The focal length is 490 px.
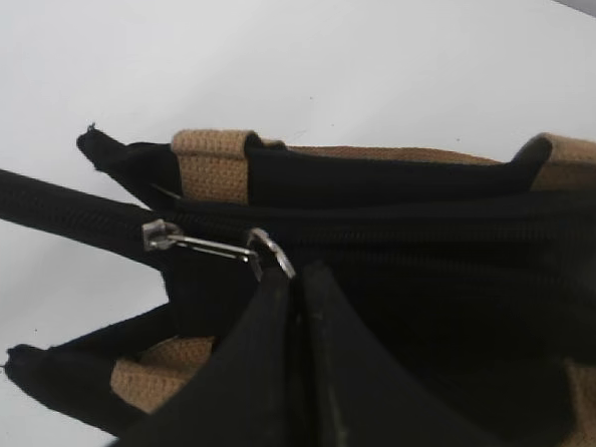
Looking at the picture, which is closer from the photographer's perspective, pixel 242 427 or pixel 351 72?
pixel 242 427

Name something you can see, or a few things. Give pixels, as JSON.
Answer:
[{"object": "zip track", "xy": [402, 230]}]

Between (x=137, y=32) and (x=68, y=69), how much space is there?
0.260ft

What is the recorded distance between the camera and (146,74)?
18.04 inches

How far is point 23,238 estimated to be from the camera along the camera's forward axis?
0.444 meters

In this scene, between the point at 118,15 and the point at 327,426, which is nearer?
the point at 327,426

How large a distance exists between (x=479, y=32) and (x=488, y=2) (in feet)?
0.101

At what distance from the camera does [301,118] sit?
0.401 meters

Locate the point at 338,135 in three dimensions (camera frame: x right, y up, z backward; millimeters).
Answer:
(32, 70, -388)

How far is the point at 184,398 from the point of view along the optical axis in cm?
7.0

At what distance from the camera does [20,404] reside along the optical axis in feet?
1.311

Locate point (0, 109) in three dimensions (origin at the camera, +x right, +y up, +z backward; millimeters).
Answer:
(-297, 114, -496)

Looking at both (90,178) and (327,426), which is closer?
(327,426)

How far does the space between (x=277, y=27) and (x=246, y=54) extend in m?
0.038

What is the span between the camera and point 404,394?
0.071 m

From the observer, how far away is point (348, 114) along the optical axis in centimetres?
39.4

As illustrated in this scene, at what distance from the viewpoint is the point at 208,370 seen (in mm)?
78

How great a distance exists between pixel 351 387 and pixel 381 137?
1.066 ft
